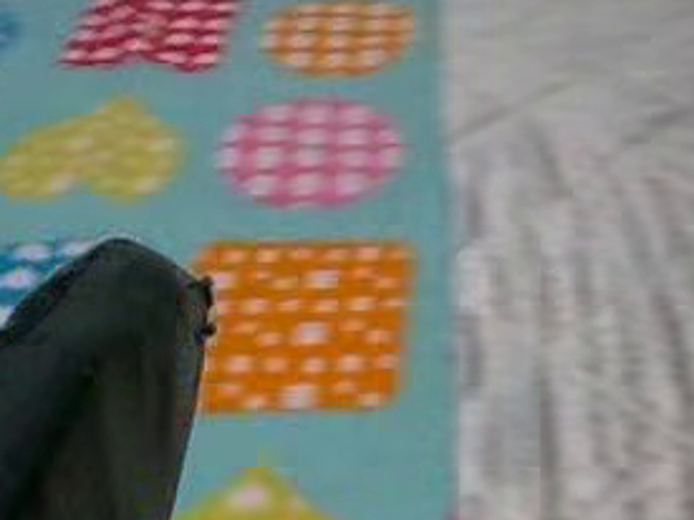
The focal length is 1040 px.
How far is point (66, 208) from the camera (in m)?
0.678
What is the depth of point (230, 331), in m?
0.595
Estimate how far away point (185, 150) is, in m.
0.729
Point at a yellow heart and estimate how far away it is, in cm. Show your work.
Position in the image: (119, 150)
Edges: (5, 196), (172, 131)
Size in pixels = sqrt((172 - 5)**2 + (196 - 131)**2) = 179 px
Real size ~ 12.1 cm
Depth = focal length * real size / size in pixels = 1040 * 12.1 / 179 = 70.3 cm
